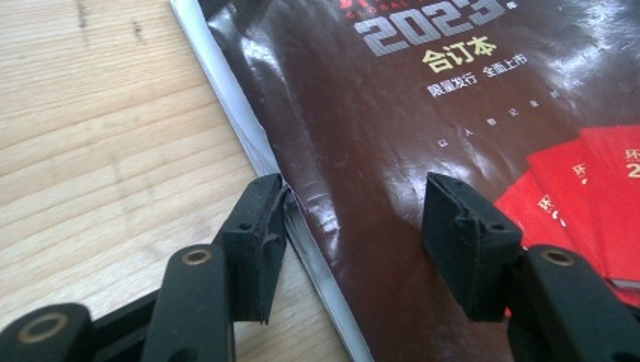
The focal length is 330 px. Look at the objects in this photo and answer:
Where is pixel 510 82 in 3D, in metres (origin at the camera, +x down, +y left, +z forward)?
(-0.043, -0.083, 0.141)

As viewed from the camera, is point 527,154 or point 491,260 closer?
point 491,260

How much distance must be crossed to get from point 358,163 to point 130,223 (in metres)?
0.079

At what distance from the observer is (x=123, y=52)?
14.2 cm

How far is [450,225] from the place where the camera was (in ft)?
0.260

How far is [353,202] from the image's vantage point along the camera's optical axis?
0.099m

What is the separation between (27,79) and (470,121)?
17.5cm

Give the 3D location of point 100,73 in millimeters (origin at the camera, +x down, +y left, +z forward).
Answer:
(-45, 92, 136)

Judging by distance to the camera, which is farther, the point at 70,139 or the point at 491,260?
the point at 70,139

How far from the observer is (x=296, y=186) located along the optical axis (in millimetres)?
100

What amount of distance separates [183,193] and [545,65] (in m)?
0.167

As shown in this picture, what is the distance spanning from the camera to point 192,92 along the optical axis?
0.446ft

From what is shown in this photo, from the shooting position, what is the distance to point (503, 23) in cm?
16.4

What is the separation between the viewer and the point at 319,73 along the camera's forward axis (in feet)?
0.430

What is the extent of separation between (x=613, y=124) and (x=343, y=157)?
11.6cm

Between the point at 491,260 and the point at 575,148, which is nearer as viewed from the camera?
the point at 491,260

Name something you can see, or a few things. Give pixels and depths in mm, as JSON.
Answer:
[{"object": "cover", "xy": [421, 136], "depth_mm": 116}]

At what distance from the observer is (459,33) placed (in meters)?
0.156
